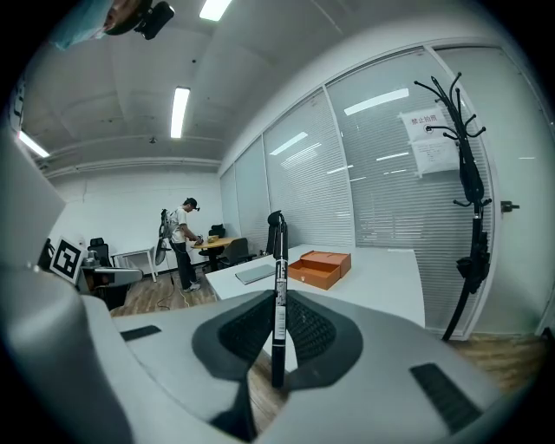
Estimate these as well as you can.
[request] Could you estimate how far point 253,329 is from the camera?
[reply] 0.07 metres
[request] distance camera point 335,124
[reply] 0.97 metres
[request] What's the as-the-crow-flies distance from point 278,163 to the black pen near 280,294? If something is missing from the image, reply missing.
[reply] 1.71 metres
